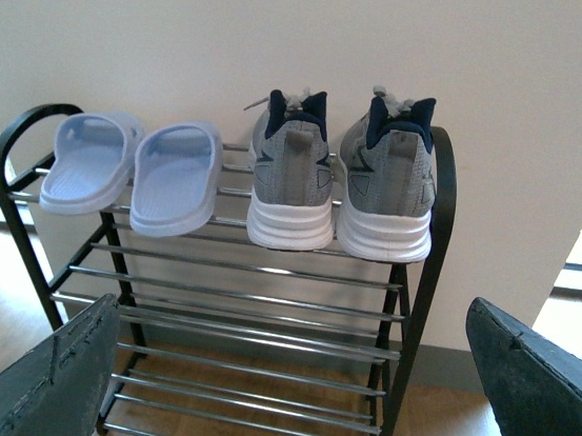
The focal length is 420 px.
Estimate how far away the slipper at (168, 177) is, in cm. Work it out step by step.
Actual size ≈ 9.5 cm
Opposite edges: (135, 174), (217, 182)
Apparent size = √((217 - 135)² + (182 - 174)²) = 82 px
Distance from the camera = focal length · actual size / apparent size = 420 · 9.5 / 82 = 48.7 cm
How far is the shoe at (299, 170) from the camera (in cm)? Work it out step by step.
Actual size ≈ 7.1 cm
Opposite edges: (254, 170), (330, 170)
Apparent size = 330 - 254 = 76 px
Distance from the camera = focal length · actual size / apparent size = 420 · 7.1 / 76 = 39.2 cm
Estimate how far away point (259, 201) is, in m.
0.398
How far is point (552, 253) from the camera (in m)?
0.614
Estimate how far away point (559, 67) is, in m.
0.490
